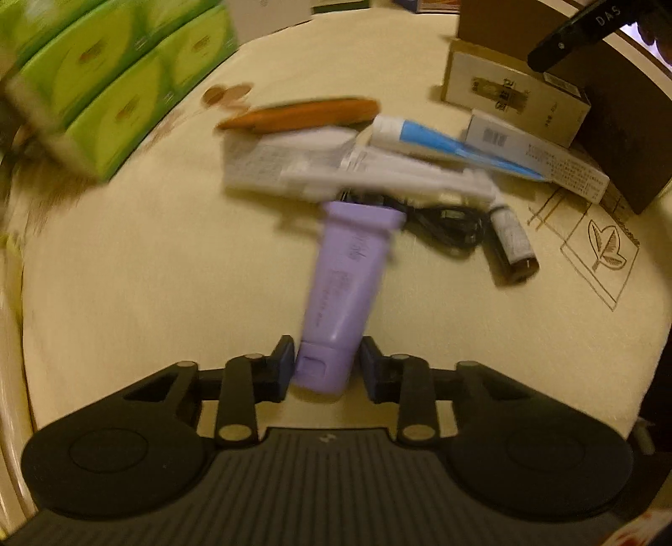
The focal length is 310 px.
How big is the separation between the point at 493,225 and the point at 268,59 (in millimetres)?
334

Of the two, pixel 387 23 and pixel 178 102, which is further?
pixel 387 23

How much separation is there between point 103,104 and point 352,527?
344 mm

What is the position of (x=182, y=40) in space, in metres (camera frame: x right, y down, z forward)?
(-0.167, -0.261, 0.262)

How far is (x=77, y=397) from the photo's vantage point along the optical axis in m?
0.165

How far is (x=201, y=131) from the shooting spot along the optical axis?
0.271 meters

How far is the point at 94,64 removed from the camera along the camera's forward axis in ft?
0.593

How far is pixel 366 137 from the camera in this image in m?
0.243

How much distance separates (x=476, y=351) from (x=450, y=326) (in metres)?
0.022

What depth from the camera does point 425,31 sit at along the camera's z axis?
350 millimetres

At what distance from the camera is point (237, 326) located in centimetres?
18.1

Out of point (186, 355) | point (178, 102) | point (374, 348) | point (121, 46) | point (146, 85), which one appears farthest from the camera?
point (178, 102)

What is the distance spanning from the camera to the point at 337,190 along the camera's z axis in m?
0.187

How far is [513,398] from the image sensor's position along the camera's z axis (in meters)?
0.070

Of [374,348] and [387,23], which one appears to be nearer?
[374,348]

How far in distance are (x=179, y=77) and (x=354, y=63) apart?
0.205m

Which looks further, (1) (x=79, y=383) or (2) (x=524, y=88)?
(2) (x=524, y=88)

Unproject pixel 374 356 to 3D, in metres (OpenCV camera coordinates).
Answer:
(0.018, 0.035, 0.118)

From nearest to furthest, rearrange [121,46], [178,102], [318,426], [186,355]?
[318,426], [186,355], [121,46], [178,102]

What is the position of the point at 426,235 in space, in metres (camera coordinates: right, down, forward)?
(0.064, -0.021, 0.195)

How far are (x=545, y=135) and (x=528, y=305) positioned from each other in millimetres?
187

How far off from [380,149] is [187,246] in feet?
0.523

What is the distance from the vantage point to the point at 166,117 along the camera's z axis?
0.966 feet
